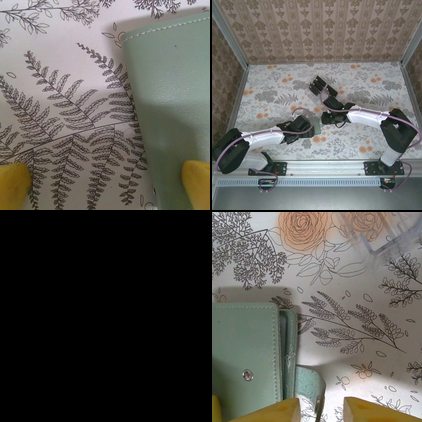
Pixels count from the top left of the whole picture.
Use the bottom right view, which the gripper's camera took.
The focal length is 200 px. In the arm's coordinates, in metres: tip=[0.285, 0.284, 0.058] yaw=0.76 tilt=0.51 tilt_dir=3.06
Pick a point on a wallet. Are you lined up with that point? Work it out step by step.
Wallet: at (240, 357)
Where the gripper would land: (343, 379)
Error right in the image ≈ -0.070 m
Error up in the image ≈ 0.016 m
Image right, in the arm's axes = (cos(yaw), sin(yaw)) = (cos(0.76), sin(0.76)) = (0.725, 0.689)
Image up, in the arm's axes = (-sin(yaw), cos(yaw)) = (-0.689, 0.725)
Move = error right × image right + error up × image up = -0.070 × (0.725, 0.689) + 0.016 × (-0.689, 0.725) = (-0.062, -0.037) m
New position = tip + move = (0.285, 0.284) + (-0.062, -0.037) = (0.223, 0.247) m
Length of the move = √((-0.062)² + (-0.037)²) = 0.072 m
Lined up (within 0.02 m)? 0.072 ≥ 0.02, so no
